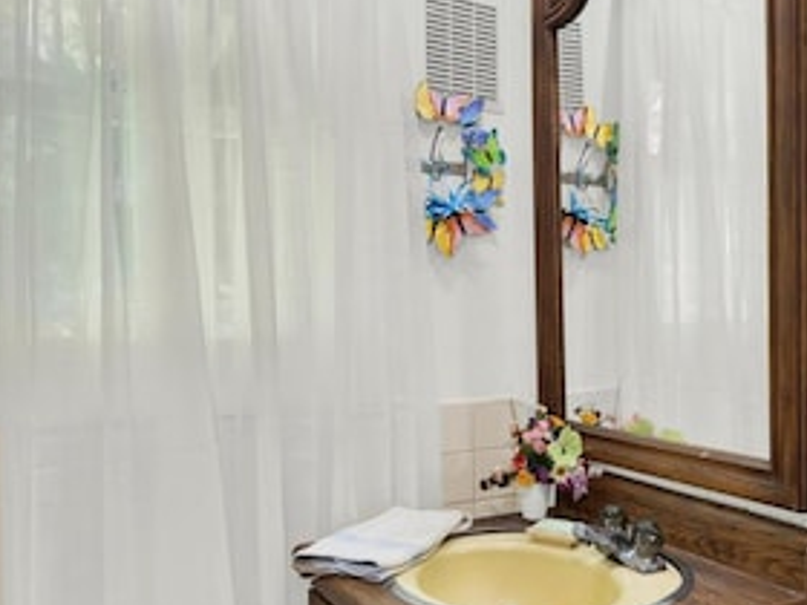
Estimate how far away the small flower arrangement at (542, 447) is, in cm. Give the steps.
Endpoints: (479, 481), (589, 481)
Real size ≈ 22.9 cm
Size in the image = 589 − 479 = 110 px
Focal length ≈ 770 px
Distance = focal length × real size / size in the image = 770 × 22.9 / 110 = 160.3 cm
